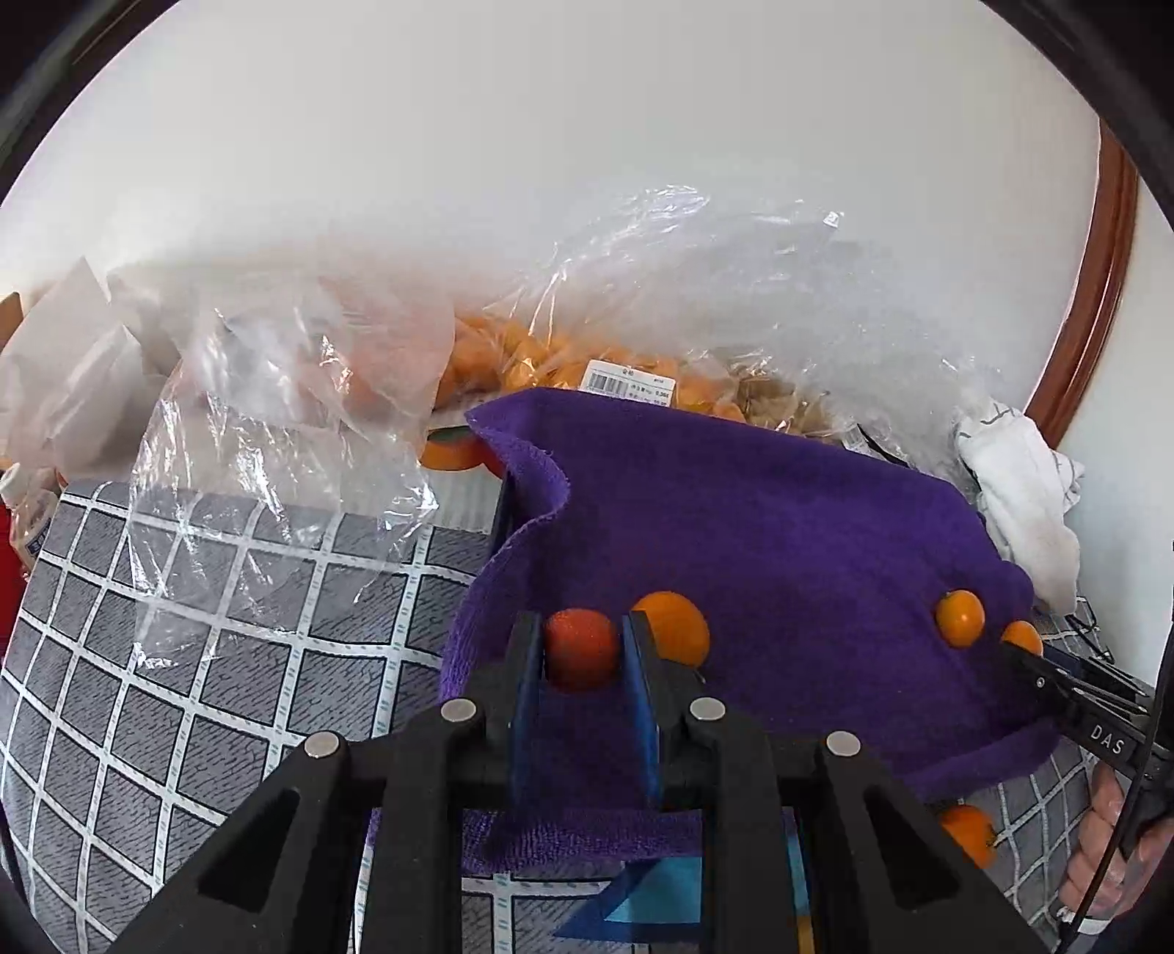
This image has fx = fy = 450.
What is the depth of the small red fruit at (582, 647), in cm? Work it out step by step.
Real size ~ 2.1 cm
Endpoints: (582, 609), (582, 690)
Apparent size = 690 - 609 = 81 px
Depth = focal length * real size / apparent size = 450 * 2.1 / 81 = 11.7 cm
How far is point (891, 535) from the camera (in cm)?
25.1
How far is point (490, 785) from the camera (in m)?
0.064
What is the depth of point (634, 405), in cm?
23.7
